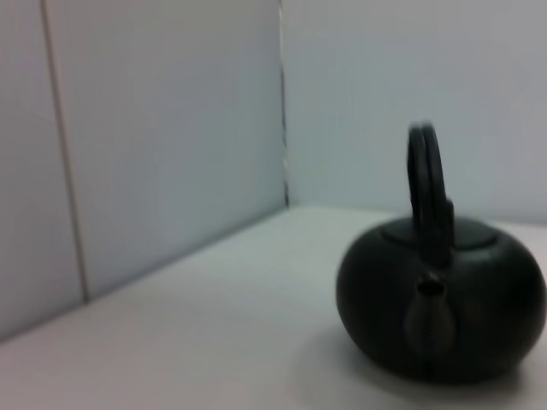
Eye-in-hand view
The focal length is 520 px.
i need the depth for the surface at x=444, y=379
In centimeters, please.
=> I'd estimate 31.4 cm.
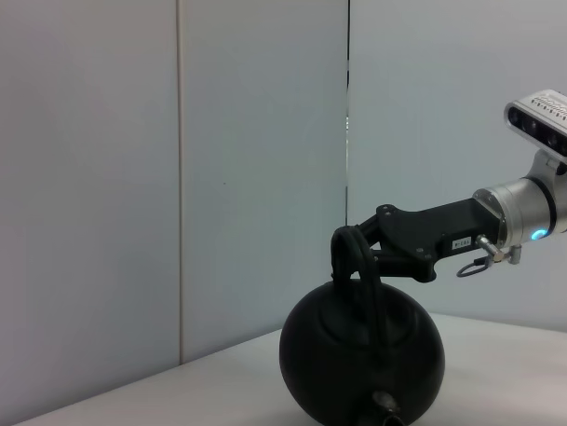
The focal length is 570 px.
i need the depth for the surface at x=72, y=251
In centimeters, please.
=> I'd estimate 53.5 cm.
